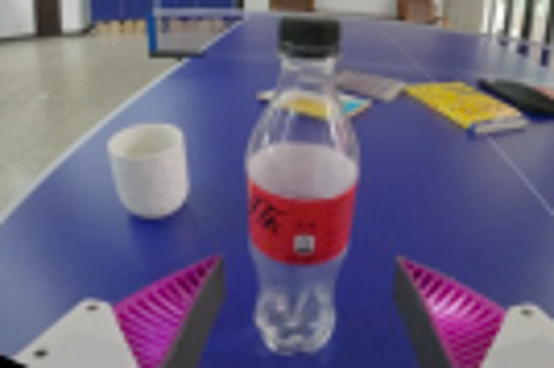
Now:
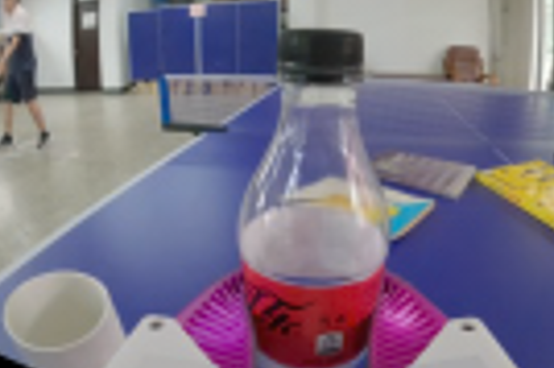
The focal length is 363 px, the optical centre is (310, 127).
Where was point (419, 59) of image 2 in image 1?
[373, 0]
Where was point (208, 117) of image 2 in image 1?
[187, 45]
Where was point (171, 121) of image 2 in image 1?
[157, 50]
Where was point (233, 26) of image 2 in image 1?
out of view
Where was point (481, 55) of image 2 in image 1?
out of view
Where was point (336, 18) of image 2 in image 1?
out of view
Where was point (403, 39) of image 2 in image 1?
out of view
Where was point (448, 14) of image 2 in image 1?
out of view
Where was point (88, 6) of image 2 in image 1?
out of view
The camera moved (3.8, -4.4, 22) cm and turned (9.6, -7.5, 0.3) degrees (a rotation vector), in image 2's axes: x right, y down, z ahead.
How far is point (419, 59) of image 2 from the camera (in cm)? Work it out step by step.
In image 1: (373, 0)
Lens distortion: too large to triangulate
Depth ~ 612.3 cm
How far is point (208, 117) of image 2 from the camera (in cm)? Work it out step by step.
In image 1: (187, 45)
Lens distortion: too large to triangulate
Depth ~ 103.1 cm
